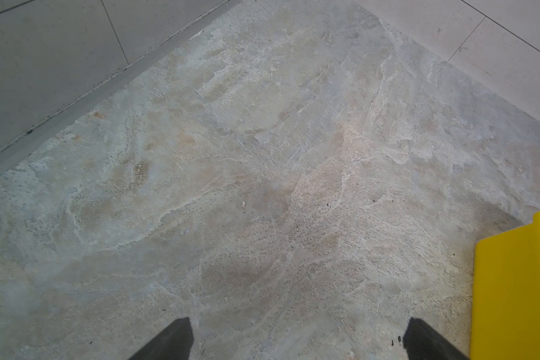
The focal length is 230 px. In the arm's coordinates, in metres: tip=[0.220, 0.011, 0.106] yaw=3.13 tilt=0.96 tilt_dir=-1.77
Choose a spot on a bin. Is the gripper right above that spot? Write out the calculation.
Bin: pixel (531, 300)
Where the gripper would land: (267, 318)
Error right in the picture ≈ 0.207 m
Error up in the picture ≈ 0.011 m
Picture right, in the arm's axes = (cos(yaw), sin(yaw)) = (cos(3.13), sin(3.13)) = (-1.000, 0.012)
Picture up, in the arm's axes = (-sin(yaw), cos(yaw)) = (-0.012, -1.000)
Move = error right * picture right + error up * picture up = 0.207 * (-1.000, 0.012) + 0.011 * (-0.012, -1.000) = (-0.207, -0.009) m
Target = tip + move = (0.220, 0.011) + (-0.207, -0.009) = (0.013, 0.002) m
Distance to move = sqrt((-0.207)^2 + (-0.009)^2) = 0.207 m
Lined up (within 0.02 m)? 0.207 >= 0.02, so no
